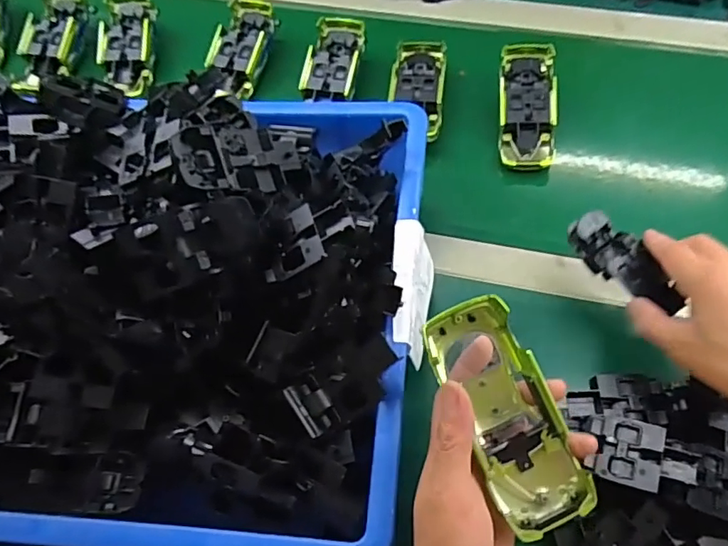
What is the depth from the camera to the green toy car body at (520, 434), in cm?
30.9
